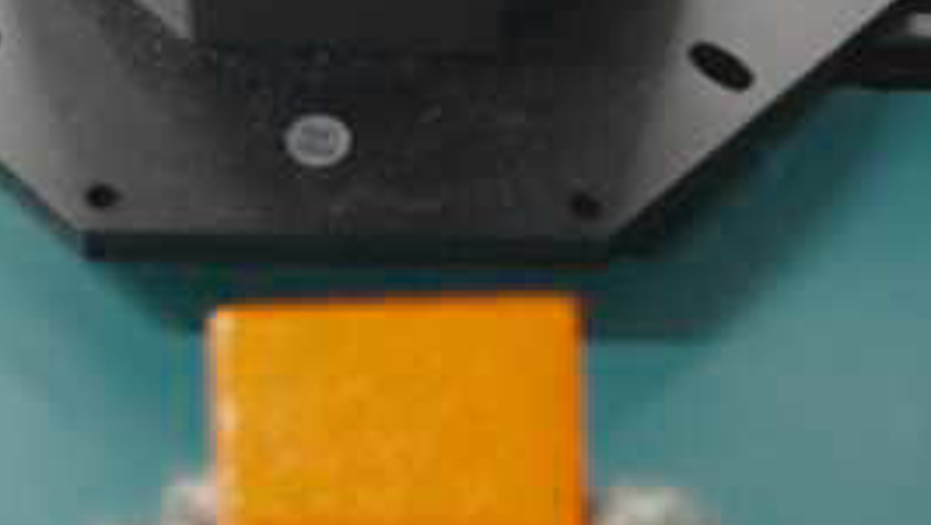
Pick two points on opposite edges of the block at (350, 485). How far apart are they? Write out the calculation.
Actual size ≈ 2.5 cm
Opposite edges: (220, 491), (587, 476)
Size in pixels = √((587 − 220)² + (491 − 476)²) = 367 px
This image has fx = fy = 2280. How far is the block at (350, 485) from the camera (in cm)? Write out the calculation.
Depth = focal length × actual size / size in pixels = 2280 × 2.5 / 367 = 15.5 cm
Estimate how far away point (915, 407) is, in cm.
35.4
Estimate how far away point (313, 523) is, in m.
0.154
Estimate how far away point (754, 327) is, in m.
0.360
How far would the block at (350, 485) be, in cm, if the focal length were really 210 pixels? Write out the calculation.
Depth = focal length × actual size / size in pixels = 210 × 2.5 / 367 = 1.4 cm
